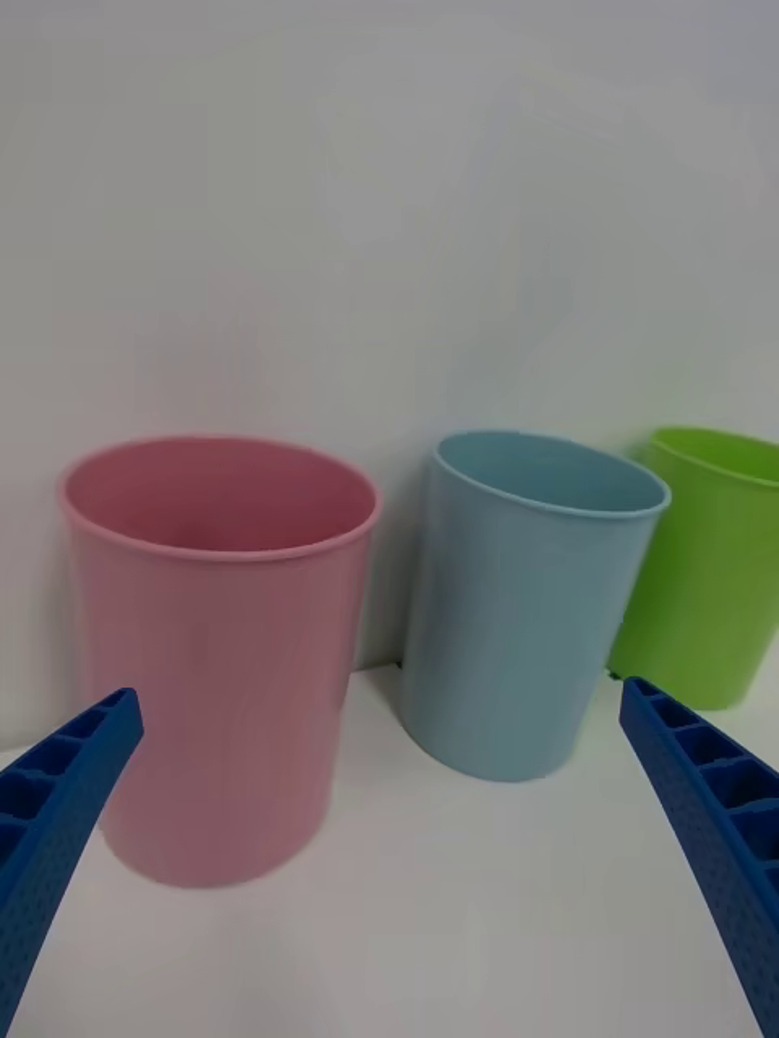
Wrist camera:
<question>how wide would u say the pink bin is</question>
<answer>About 14.1 cm, judging by the image.</answer>
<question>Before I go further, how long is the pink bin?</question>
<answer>I'd put the pink bin at 26.2 cm.</answer>
